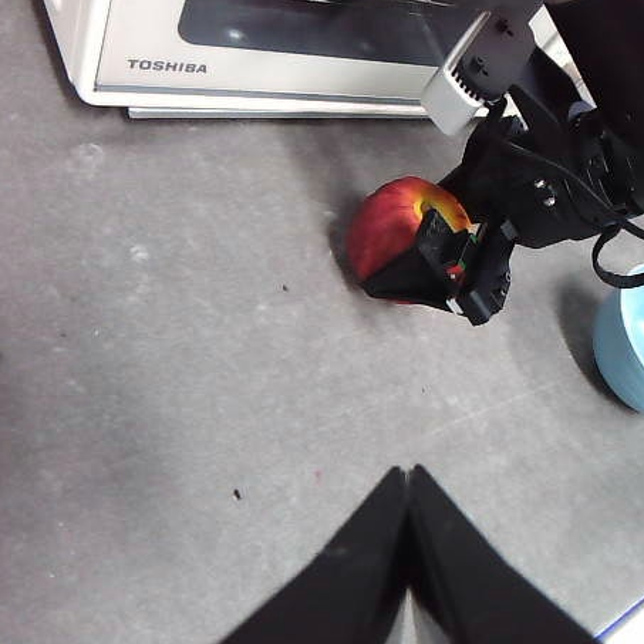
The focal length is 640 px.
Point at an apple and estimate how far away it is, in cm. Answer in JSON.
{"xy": [390, 216], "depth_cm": 36.5}
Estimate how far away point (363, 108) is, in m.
0.44
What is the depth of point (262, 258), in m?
0.38
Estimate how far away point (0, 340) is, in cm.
29.2
